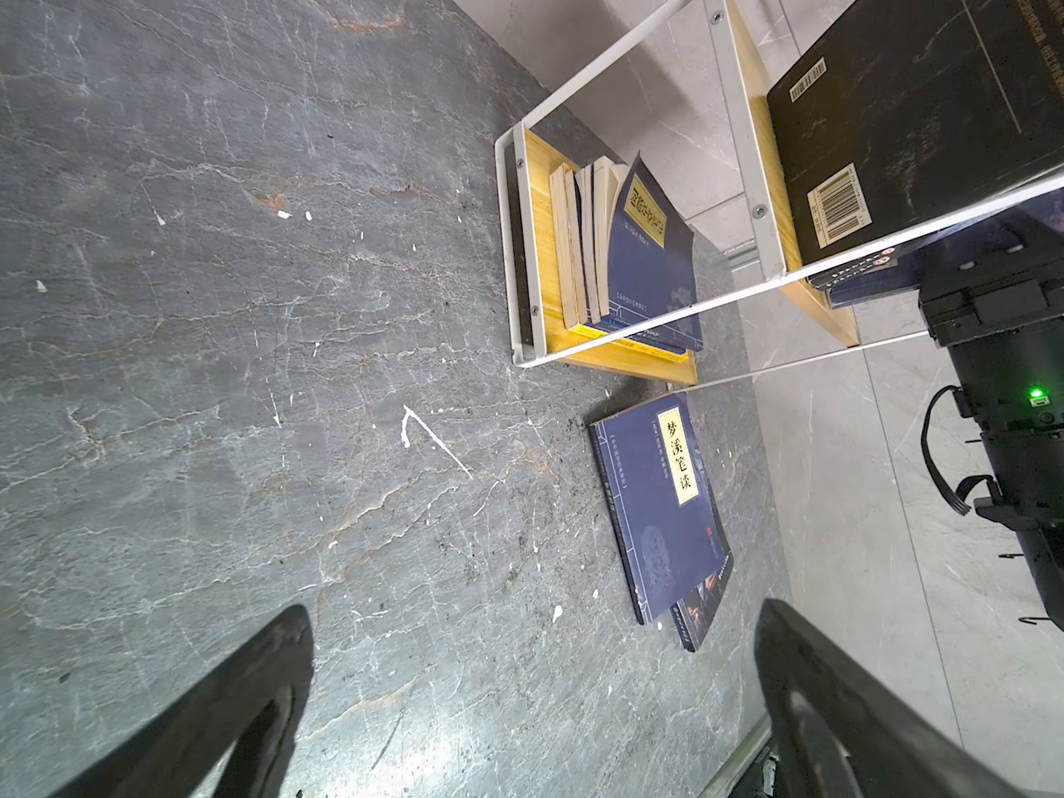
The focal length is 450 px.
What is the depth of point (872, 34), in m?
0.262
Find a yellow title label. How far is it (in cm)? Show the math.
Position in the image: (672, 422)
Edge pixels: (667, 410), (690, 499)
Size in the image = sqrt((690 - 667)^2 + (499 - 410)^2) = 92 px
Real size: about 9.4 cm
Distance = focal length * real size / size in the image = 450 * 9.4 / 92 = 46.0 cm
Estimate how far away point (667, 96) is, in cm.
56.9
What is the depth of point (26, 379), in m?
0.172
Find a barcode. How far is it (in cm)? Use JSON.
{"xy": [814, 73], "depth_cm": 29.4}
